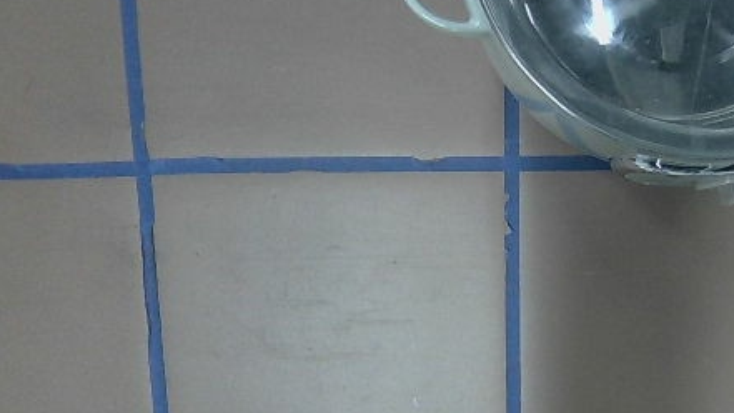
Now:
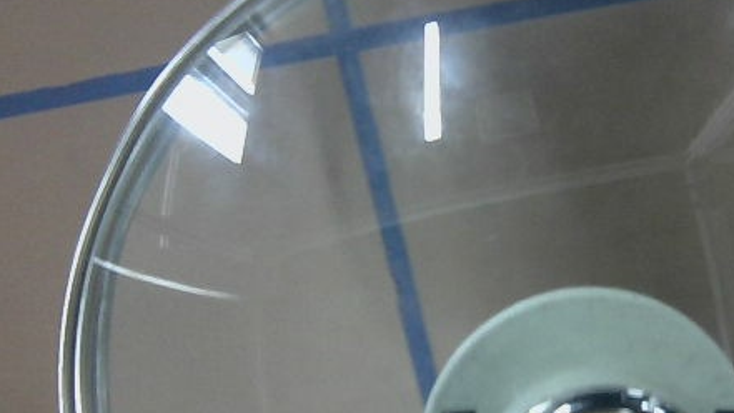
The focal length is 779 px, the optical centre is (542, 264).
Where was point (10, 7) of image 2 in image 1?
out of view
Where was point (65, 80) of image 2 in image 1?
out of view
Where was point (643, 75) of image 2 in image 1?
out of view
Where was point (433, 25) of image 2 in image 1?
out of view
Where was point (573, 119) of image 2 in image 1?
out of view
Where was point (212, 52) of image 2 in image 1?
out of view
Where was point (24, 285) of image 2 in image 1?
out of view
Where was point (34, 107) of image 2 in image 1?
out of view
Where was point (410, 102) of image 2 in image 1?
out of view
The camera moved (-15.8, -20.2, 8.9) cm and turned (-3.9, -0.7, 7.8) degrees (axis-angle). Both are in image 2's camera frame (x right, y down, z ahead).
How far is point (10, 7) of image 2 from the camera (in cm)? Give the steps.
Same point in image 1: out of view, so can't triangulate
Depth by eye ~ 34.6 cm
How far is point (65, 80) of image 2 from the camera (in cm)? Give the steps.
Same point in image 1: out of view, so can't triangulate
Depth by eye ~ 35.5 cm
